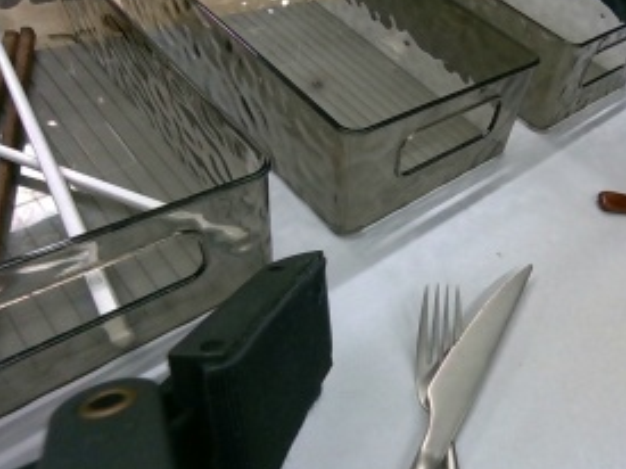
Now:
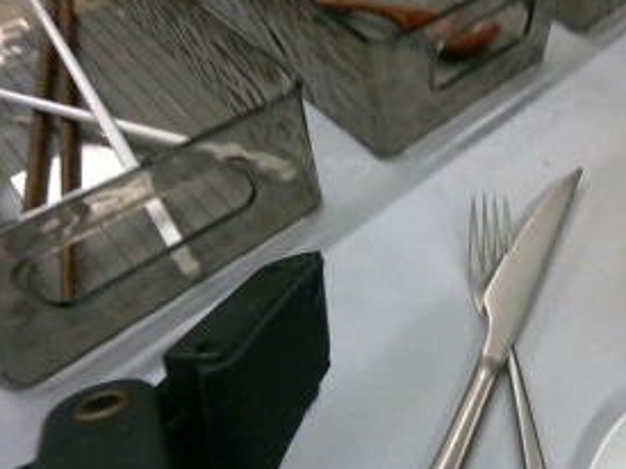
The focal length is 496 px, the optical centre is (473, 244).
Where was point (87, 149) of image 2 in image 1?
[23, 193]
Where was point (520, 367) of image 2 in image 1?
[458, 463]
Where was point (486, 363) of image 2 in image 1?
[424, 459]
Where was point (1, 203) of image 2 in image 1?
out of view
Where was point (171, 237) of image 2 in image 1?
[107, 306]
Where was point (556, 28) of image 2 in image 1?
[518, 125]
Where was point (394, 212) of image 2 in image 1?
[346, 291]
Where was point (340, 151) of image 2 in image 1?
[297, 223]
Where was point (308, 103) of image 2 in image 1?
[271, 174]
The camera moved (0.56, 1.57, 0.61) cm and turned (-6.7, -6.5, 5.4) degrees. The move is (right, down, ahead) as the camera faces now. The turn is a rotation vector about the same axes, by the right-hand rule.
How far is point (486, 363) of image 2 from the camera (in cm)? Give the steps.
Match in image 1: (424, 459)
Lens distortion: small
With the camera's turn undone = (424, 459) rotated by (6.7, 6.5, -5.4) degrees = (498, 394)
Disparity in y = 394 - 363 = 31 px
Pixels from centre = 394 - 244 = 150 px
Depth = (focal length × move down - pixels from centre × move ahead) / disparity = (496 × 1.57 - 150 × 0.61) / 31 = (778.72 - 91.5) / 31 = 687.22 / 31 = 22.2 cm
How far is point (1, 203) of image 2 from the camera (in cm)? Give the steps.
Match in image 1: out of view, so can't triangulate
Depth by eye ≈ 24.0 cm
